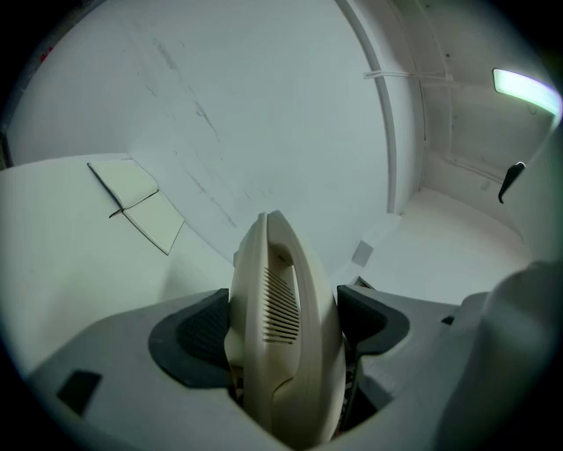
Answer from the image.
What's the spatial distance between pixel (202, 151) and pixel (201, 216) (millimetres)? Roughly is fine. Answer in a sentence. They're about 244 mm apart.
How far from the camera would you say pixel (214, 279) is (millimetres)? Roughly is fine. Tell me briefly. About 407 mm.
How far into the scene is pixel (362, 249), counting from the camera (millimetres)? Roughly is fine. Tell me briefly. Estimated at 1130 mm.
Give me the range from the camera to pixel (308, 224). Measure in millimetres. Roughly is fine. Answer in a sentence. Pixel (308, 224) sits about 750 mm away.
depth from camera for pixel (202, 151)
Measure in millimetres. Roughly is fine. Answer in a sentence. The camera is 389 mm from pixel (202, 151).
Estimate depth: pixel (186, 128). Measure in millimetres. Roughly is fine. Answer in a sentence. Its depth is about 331 mm.
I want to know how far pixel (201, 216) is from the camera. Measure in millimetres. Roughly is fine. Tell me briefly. Depth: 476 mm.
